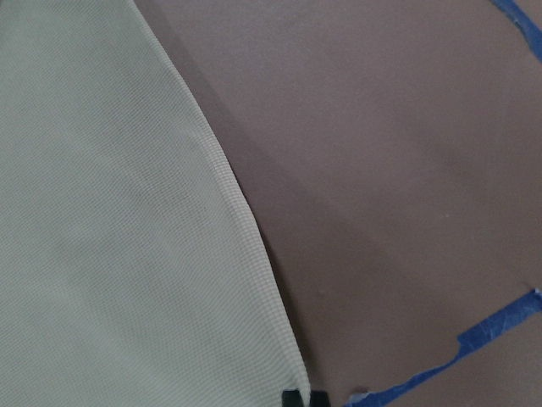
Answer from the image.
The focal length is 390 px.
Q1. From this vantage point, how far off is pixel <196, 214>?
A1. I'd say 22.2 centimeters.

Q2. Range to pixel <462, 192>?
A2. It's roughly 19.8 centimeters from the lens.

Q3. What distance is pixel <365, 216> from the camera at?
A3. Around 20.7 centimeters.

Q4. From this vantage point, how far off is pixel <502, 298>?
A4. About 18.9 centimeters from the camera.

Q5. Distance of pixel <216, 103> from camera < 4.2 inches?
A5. No.

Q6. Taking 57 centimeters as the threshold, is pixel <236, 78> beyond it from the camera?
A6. No.

